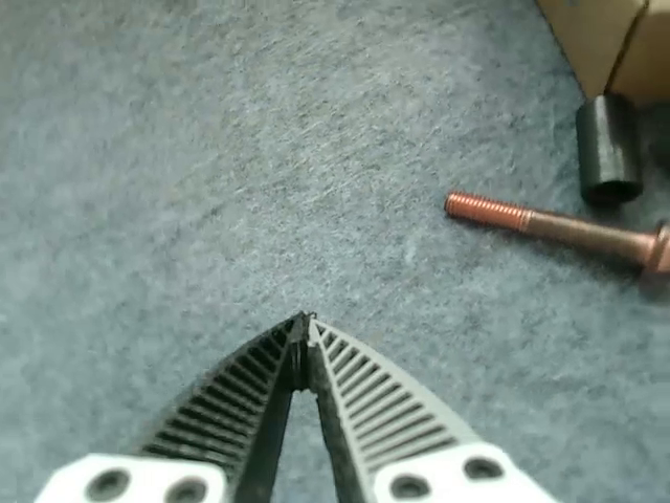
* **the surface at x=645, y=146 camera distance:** 16.6 cm
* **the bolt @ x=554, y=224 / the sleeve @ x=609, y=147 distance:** 3.1 cm
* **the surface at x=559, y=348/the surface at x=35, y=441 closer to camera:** The surface at x=559, y=348
